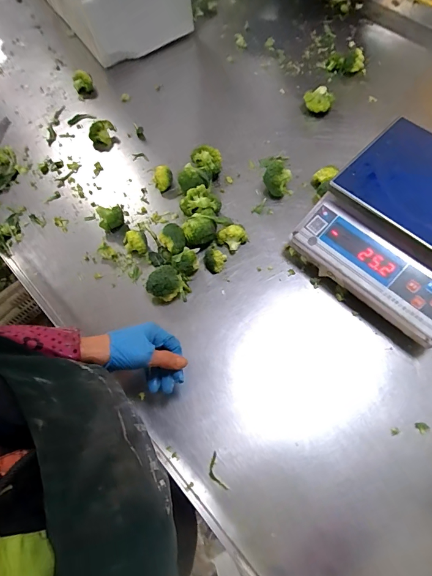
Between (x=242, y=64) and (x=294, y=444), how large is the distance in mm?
814

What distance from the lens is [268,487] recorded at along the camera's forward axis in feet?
1.624

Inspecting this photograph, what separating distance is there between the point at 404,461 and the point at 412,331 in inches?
7.20

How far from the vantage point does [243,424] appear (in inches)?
20.84

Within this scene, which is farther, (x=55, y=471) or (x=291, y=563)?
(x=291, y=563)

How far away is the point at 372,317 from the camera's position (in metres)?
0.575

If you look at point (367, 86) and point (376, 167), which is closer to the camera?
point (376, 167)

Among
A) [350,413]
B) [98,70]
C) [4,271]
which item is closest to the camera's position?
[350,413]

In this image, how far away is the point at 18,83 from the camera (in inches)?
33.11

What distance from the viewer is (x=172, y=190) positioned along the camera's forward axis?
0.695 m

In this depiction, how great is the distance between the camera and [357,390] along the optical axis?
0.541 m

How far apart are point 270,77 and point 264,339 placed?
61.7cm

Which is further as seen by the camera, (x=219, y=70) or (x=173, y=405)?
(x=219, y=70)

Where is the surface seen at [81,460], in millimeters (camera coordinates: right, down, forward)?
(-88, 112, 231)

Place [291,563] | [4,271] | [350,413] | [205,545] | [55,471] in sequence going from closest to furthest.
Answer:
[55,471]
[291,563]
[350,413]
[205,545]
[4,271]

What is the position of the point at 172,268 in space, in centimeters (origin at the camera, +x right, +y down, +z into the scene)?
(-7.3, -3.3, 58.9)

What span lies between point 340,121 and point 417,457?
0.639 meters

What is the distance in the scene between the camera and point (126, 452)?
298 mm

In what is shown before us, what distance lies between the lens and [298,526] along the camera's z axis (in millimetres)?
473

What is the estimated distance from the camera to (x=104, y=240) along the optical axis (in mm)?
660

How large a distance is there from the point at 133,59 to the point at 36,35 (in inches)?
9.83

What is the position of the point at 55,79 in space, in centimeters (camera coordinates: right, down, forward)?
(-37.5, -48.7, 82.9)

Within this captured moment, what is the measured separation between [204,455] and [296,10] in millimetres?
1071
